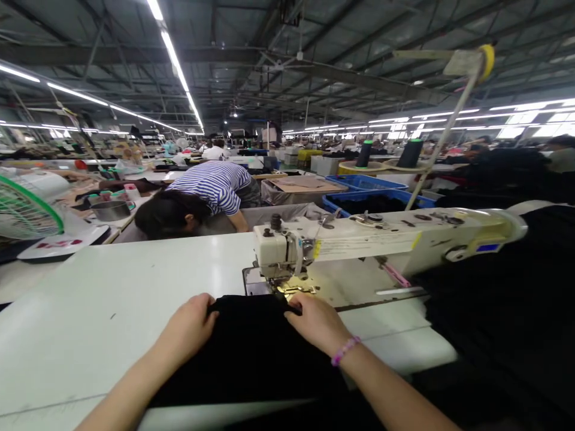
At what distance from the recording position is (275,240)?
30.5cm

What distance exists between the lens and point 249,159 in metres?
1.863

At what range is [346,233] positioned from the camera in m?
0.337

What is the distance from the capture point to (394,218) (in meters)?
0.407

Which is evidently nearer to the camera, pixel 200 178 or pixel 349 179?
pixel 200 178

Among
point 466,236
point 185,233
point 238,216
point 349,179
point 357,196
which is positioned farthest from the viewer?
point 349,179

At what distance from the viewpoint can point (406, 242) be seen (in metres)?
0.393

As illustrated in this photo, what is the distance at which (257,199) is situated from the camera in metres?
1.196

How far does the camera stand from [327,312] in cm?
31.5

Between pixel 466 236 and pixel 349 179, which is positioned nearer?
pixel 466 236

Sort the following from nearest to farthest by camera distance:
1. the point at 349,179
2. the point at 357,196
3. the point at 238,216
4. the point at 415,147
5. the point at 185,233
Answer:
the point at 415,147 → the point at 185,233 → the point at 238,216 → the point at 357,196 → the point at 349,179

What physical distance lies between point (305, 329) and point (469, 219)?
0.432m

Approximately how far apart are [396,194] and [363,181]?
567mm

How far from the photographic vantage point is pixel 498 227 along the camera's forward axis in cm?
46.2

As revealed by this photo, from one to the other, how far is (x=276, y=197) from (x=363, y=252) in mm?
1147

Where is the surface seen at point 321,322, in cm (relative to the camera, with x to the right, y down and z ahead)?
(5.1, 22.0, 29.6)

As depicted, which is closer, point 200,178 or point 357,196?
point 200,178

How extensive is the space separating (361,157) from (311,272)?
51.0 cm

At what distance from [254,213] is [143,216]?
1.795 feet

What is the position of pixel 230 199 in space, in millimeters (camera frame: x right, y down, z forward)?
(-257, -93, 806)

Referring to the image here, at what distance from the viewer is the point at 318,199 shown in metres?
1.488

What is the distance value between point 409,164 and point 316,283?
0.582m

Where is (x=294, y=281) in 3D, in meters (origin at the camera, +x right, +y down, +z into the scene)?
(0.016, 0.216, 0.465)
